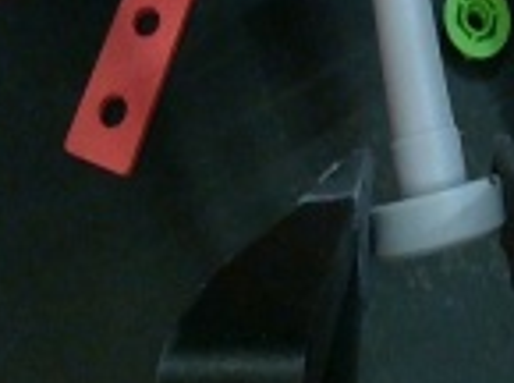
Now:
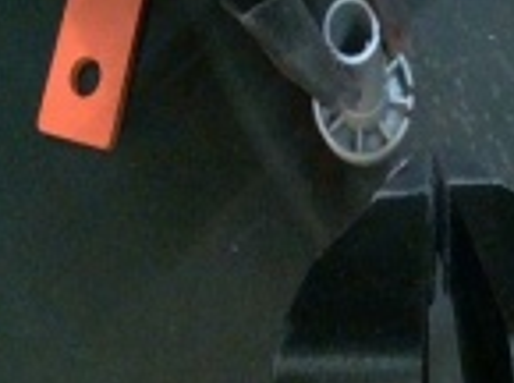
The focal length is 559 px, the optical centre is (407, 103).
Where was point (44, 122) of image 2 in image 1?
[70, 144]
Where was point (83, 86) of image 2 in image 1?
[109, 119]
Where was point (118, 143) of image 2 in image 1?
[135, 171]
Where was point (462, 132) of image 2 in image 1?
hidden
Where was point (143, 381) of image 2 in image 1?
out of view
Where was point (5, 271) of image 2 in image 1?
[18, 269]
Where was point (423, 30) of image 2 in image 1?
hidden
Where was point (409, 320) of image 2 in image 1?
on the gripper
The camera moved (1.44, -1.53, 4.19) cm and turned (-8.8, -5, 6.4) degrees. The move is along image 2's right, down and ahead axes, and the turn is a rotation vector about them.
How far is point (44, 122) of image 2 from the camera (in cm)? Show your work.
Match in image 1: (70, 144)
Lens distortion: small, but non-square pixels can throw off triangulation
Depth by eye: about 21.0 cm
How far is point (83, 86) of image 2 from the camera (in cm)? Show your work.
Match in image 1: (109, 119)
Lens distortion: small
Corrected for the turn = (109, 119) rotated by (8.8, 5, -6.4) degrees = (167, 63)
Disparity in x = 167 - 83 = 84 px
Pixels from centre = 167 - 407 = -240 px
Depth = (focal length * move right - pixels from centre * move ahead) / disparity = (559 * 1.44 - (-240) * 4.19) / 84 = (804.96 - (-1005.6)) / 84 = 1810.56 / 84 = 21.6 cm
